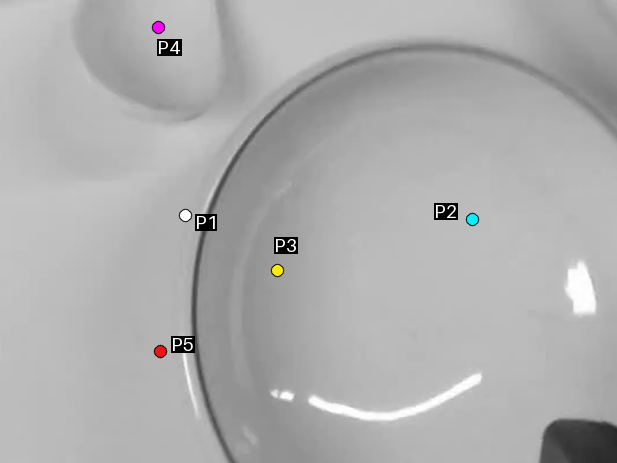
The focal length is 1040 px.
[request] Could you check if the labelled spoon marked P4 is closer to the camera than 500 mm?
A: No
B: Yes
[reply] B
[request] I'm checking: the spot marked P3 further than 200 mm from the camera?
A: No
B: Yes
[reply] B
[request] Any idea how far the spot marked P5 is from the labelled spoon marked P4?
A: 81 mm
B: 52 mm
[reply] A
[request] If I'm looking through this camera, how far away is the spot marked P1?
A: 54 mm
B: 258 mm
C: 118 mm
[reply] B
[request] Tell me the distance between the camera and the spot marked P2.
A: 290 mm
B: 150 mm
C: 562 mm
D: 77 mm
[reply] A
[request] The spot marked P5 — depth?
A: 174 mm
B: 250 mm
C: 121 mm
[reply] B
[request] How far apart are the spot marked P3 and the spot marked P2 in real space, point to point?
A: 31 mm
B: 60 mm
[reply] B
